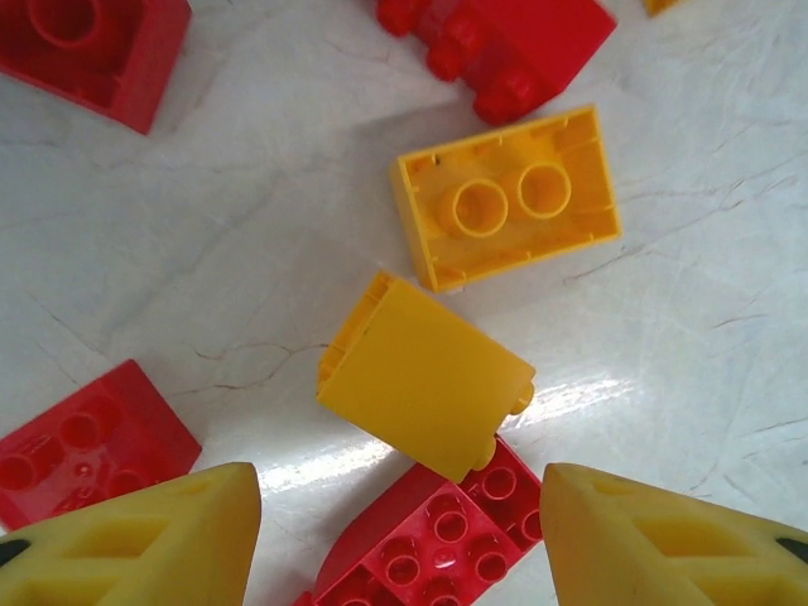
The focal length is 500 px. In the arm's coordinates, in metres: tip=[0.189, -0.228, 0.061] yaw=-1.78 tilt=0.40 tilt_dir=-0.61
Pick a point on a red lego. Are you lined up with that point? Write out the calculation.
Red lego: at (442, 537)
Where the gripper would land: (388, 460)
Error right in the image ≈ 0.015 m
Error up in the image ≈ -0.026 m
Image right, in the arm's axes = (cos(yaw), sin(yaw)) = (cos(-1.78), sin(-1.78)) = (-0.208, -0.978)
Image up, in the arm's axes = (-sin(yaw), cos(yaw)) = (0.978, -0.208)
Move = error right * image right + error up * image up = 0.015 * (-0.208, -0.978) + (-0.026) * (0.978, -0.208) = (-0.029, -0.009) m
Target = tip + move = (0.189, -0.228) + (-0.029, -0.009) = (0.160, -0.237) m
Length of the move = sqrt((-0.029)^2 + (-0.009)^2) = 0.030 m
Lined up (within 0.02 m)? 0.030 >= 0.02, so no
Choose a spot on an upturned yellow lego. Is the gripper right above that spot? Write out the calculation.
Upturned yellow lego: at (505, 210)
Where the gripper would land: (388, 460)
Error right in the image ≈ 0.028 m
Error up in the image ≈ 0.055 m
Image right, in the arm's axes = (cos(yaw), sin(yaw)) = (cos(-1.78), sin(-1.78)) = (-0.208, -0.978)
Image up, in the arm's axes = (-sin(yaw), cos(yaw)) = (0.978, -0.208)
Move = error right * image right + error up * image up = 0.028 * (-0.208, -0.978) + 0.055 * (0.978, -0.208) = (0.048, -0.039) m
Target = tip + move = (0.189, -0.228) + (0.048, -0.039) = (0.237, -0.267) m
Length of the move = sqrt(0.048^2 + (-0.039)^2) = 0.062 m
Lined up (within 0.02 m)? 0.062 >= 0.02, so no
